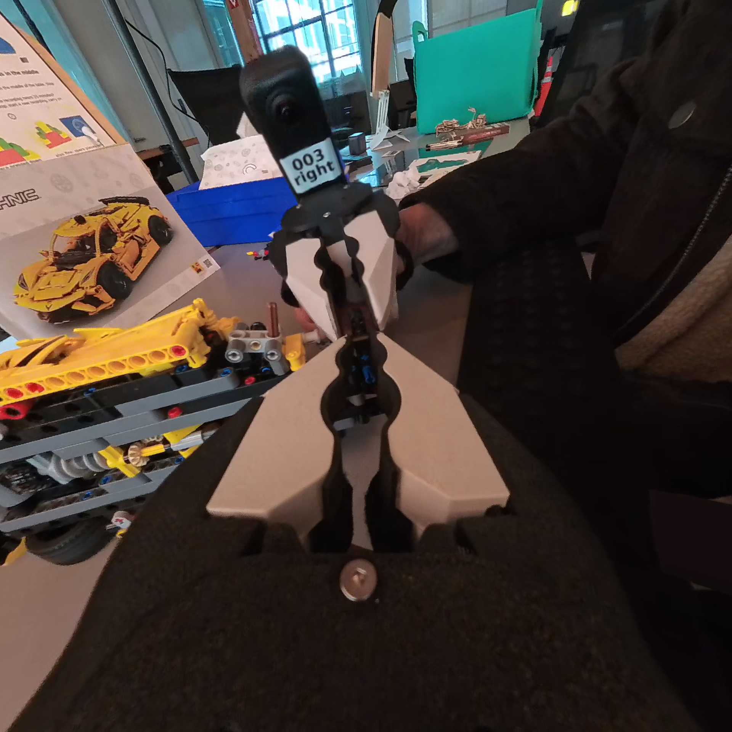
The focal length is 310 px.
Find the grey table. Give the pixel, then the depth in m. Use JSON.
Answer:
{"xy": [427, 328], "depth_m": 0.293}

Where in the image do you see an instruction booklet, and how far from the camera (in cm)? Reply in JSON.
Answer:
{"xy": [99, 237], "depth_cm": 38.5}

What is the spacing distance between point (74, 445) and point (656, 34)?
0.459m

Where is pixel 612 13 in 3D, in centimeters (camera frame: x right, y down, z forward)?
(68.4, -98.1, 85.4)

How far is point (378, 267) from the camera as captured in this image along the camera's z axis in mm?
168

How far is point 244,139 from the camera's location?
0.621m

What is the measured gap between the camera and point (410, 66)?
3.293m

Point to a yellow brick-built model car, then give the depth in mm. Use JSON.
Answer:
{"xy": [119, 368], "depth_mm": 127}

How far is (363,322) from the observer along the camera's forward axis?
0.146 meters

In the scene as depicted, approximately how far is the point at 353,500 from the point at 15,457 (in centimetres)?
16.6

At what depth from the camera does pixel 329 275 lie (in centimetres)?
19.6

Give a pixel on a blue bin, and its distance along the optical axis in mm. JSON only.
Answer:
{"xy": [237, 210], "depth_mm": 551}

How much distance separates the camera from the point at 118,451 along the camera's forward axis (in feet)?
0.516

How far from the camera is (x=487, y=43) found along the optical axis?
982 mm

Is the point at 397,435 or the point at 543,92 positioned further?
the point at 543,92

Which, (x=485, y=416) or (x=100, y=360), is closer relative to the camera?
(x=485, y=416)

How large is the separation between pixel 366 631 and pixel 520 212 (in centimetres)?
35.9

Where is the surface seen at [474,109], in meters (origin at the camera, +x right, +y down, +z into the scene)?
(0.381, -0.895, 1.074)

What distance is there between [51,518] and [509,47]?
4.880 ft

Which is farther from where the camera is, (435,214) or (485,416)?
(435,214)

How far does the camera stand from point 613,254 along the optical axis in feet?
0.800
